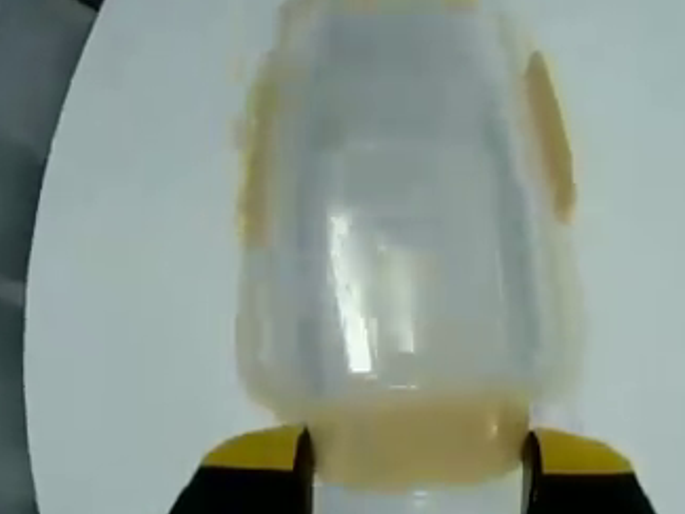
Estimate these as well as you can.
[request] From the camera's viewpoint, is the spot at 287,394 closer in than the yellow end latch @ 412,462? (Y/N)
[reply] N
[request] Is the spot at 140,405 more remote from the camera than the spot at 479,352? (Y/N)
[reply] Y
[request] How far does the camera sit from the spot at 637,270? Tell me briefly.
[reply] About 20.0 centimetres from the camera.
